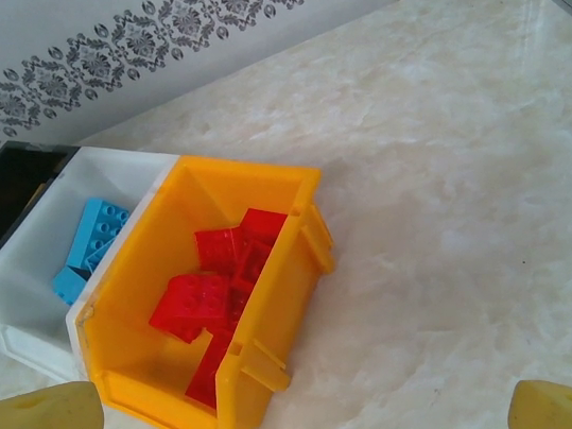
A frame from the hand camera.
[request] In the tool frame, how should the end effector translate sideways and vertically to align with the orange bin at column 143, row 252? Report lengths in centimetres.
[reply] Go 11.1 centimetres to the left and 5.9 centimetres down.
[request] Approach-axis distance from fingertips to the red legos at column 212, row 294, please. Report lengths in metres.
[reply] Estimated 0.172 metres.
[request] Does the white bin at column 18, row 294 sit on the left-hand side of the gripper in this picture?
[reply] yes
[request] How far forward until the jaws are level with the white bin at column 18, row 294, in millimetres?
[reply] That'd be 218 millimetres.
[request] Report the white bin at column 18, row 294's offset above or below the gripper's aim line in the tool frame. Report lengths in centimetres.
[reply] For the arm to point straight at the white bin at column 18, row 294, its up/down shift in the gripper's frame is 11.1 centimetres down.
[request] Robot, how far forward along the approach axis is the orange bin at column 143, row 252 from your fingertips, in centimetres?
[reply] 19.1 centimetres from the fingertips.
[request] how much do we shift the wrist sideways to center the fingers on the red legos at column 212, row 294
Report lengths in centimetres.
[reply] 6.2 centimetres to the left or so.
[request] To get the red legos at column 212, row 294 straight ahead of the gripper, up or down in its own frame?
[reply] In gripper coordinates, pointing straight at the red legos at column 212, row 294 requires the gripper to move down.
